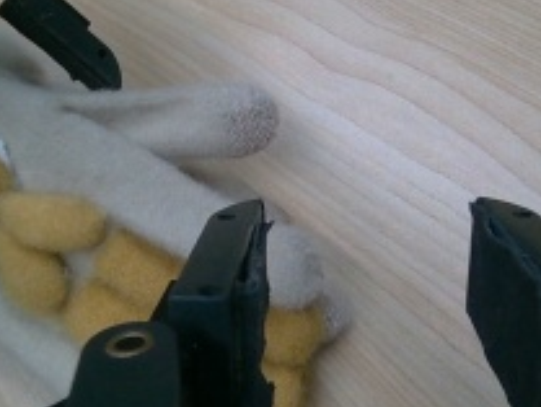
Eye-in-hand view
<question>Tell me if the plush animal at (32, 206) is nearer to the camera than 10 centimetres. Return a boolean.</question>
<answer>false</answer>
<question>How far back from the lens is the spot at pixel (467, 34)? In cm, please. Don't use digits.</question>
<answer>twenty-one centimetres</answer>
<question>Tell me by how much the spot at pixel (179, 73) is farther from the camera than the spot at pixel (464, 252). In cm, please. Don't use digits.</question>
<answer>six centimetres</answer>
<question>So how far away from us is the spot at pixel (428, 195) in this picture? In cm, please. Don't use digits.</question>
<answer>nineteen centimetres</answer>
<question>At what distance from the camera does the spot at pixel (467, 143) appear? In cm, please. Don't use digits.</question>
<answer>nineteen centimetres</answer>
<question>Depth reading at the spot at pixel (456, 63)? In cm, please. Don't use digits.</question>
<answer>twenty-one centimetres</answer>
